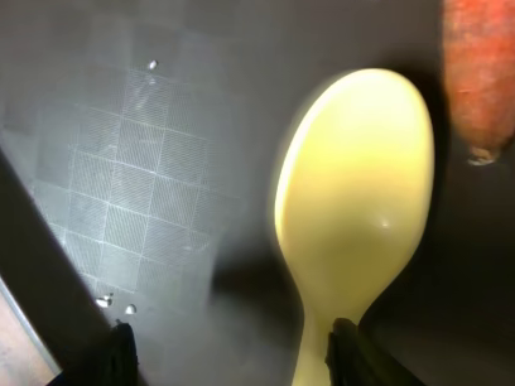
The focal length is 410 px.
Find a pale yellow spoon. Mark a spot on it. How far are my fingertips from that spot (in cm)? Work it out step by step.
Where the fingertips would meet: at (224, 357), depth: about 9.5 cm
Pale yellow spoon: at (354, 183), depth: about 9.5 cm
Ahead = object depth - fingertip depth = 9.5 - 9.5 = 0.0 cm
Right of the fingertips: about 3.0 cm
Down from the fingertips: about -4.0 cm
Distance = sqrt(ahead^2 + right^2 + down^2) = sqrt(0.0^2 + 3.0^2 + (-4.0)^2) = 5.0 cm
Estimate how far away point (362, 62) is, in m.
0.094
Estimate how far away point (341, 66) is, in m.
0.095
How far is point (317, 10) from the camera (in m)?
0.093
